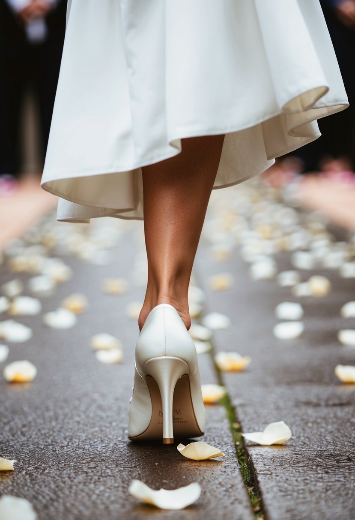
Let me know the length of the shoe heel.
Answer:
0.089 m.
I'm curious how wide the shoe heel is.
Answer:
0.033 m.
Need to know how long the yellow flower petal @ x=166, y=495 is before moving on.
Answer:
0.065 m.
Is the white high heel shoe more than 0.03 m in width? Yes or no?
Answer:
Yes.
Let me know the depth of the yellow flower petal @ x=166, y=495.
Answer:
0.969 m.
